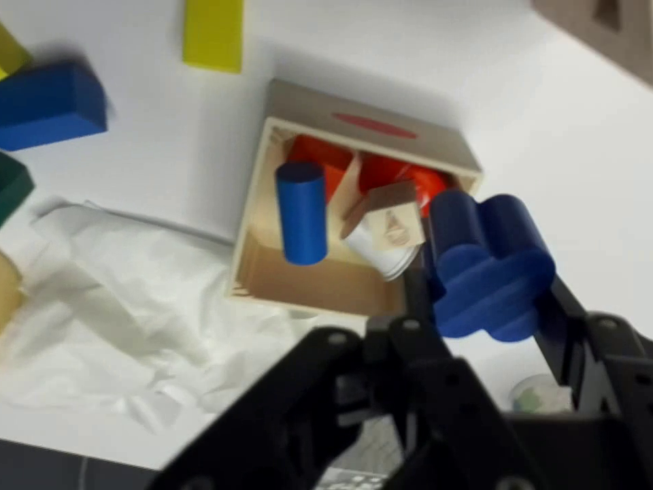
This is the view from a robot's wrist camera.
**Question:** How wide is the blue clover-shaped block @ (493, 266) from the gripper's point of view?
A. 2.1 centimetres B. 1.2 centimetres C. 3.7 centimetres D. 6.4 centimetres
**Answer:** C. 3.7 centimetres

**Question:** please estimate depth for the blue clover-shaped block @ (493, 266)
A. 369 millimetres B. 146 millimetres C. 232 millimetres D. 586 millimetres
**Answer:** B. 146 millimetres

